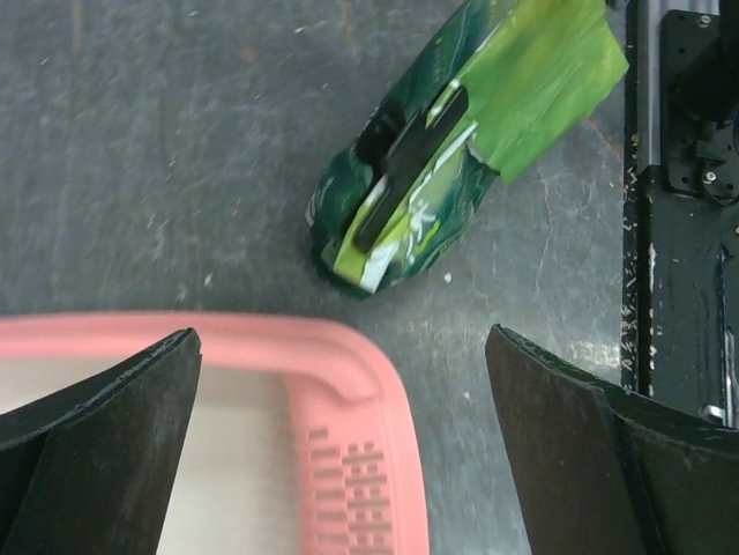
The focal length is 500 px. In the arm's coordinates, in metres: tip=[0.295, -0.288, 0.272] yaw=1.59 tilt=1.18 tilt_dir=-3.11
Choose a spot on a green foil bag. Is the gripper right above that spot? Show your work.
Green foil bag: pixel (530, 54)
Where the gripper would land: (355, 388)
Gap right in the image: about 0.103 m
Gap up in the image: about 0.181 m
Image right, in the arm's axes = (cos(yaw), sin(yaw)) = (cos(1.59), sin(1.59)) = (-0.019, 1.000)
Image up, in the arm's axes = (-sin(yaw), cos(yaw)) = (-1.000, -0.019)
Move = gap right * image right + gap up * image up = 0.103 * (-0.019, 1.000) + 0.181 * (-1.000, -0.019) = (-0.183, 0.100) m
Target = tip + move = (0.295, -0.288) + (-0.183, 0.100) = (0.112, -0.188) m
Distance to move = sqrt((-0.183)^2 + 0.100^2) = 0.209 m
Lined up (within 0.02 m)? 0.209 >= 0.02, so no
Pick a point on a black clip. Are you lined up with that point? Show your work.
Black clip: pixel (418, 143)
Where the gripper would land: (355, 388)
Gap right in the image: about 0.034 m
Gap up in the image: about 0.112 m
Image right, in the arm's axes = (cos(yaw), sin(yaw)) = (cos(1.59), sin(1.59)) = (-0.019, 1.000)
Image up, in the arm's axes = (-sin(yaw), cos(yaw)) = (-1.000, -0.019)
Move = gap right * image right + gap up * image up = 0.034 * (-0.019, 1.000) + 0.112 * (-1.000, -0.019) = (-0.113, 0.032) m
Target = tip + move = (0.295, -0.288) + (-0.113, 0.032) = (0.182, -0.256) m
Distance to move = sqrt((-0.113)^2 + 0.032^2) = 0.117 m
Lined up (within 0.02 m)? 0.117 >= 0.02, so no
